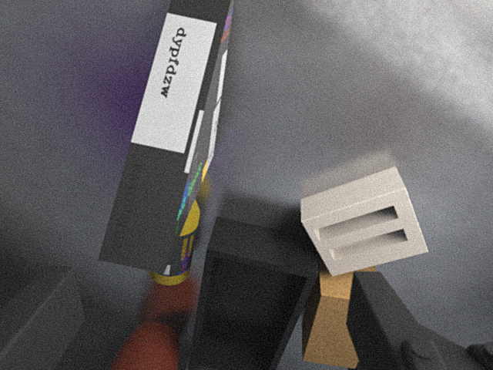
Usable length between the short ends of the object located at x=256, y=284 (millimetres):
212 mm
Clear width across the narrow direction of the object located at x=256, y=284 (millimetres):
97 mm
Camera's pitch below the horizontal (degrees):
56 deg
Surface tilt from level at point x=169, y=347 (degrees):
78 deg
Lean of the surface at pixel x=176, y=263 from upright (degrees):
60 deg
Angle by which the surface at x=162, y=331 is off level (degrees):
72 deg
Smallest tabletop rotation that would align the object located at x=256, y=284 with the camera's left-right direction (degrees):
80 deg
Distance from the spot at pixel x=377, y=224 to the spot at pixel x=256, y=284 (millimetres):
175 mm
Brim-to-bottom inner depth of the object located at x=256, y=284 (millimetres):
44 mm
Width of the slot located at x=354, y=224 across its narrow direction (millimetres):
16 mm
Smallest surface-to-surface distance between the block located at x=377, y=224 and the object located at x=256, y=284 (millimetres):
6 mm
